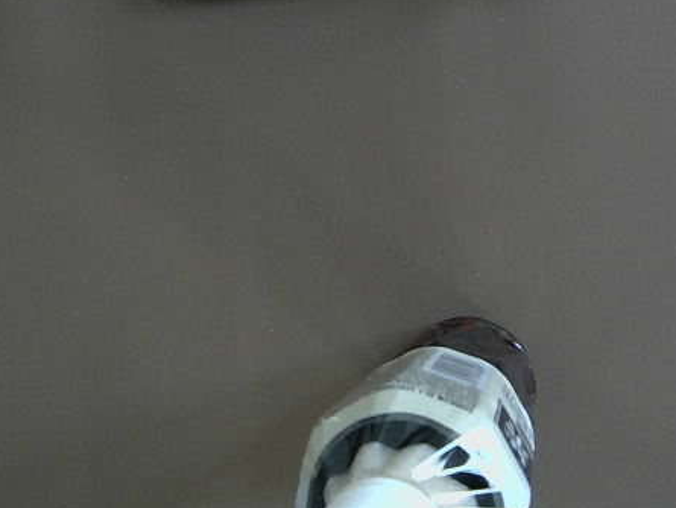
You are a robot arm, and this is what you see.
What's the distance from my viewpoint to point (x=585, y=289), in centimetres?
Close to 33.5 centimetres.
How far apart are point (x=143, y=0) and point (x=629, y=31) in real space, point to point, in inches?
10.4 inches
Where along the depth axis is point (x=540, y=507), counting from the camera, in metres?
About 0.345 metres.
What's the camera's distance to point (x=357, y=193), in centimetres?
36.6 centimetres or so.
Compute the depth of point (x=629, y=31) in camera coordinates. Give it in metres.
0.325 metres, roughly.
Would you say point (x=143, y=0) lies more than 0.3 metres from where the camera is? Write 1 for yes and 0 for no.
1
